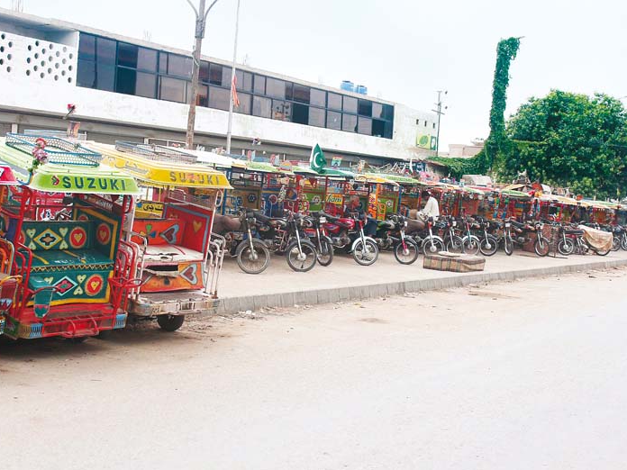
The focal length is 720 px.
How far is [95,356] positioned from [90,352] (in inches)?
6.3

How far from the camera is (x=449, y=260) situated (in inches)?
691

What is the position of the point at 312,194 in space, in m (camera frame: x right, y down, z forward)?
(-0.04, -1.08, 19.27)

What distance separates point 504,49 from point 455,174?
8643 millimetres

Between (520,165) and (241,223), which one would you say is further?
(520,165)

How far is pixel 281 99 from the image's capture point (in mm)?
37199

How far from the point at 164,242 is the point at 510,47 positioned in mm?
36016

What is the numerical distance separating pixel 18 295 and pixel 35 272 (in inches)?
12.0

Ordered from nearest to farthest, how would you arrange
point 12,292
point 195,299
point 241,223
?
point 12,292
point 195,299
point 241,223

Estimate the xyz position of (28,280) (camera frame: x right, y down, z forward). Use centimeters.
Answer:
(-277, 44, 694)

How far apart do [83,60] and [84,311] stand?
22996 millimetres

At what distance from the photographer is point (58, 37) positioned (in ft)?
91.5

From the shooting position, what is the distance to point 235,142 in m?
35.4

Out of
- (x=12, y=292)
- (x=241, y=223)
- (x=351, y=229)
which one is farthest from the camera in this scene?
(x=351, y=229)

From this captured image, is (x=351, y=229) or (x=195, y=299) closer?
(x=195, y=299)

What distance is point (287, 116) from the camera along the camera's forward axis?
3761cm

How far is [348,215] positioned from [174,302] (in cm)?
1017

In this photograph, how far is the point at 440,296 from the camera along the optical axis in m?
14.3

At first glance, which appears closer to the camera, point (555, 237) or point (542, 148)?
point (555, 237)

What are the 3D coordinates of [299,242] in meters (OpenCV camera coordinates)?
(-0.29, 0.16, 14.83)

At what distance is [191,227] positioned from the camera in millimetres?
9712

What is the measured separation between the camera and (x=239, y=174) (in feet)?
54.3

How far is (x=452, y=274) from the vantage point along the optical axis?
16.8 meters
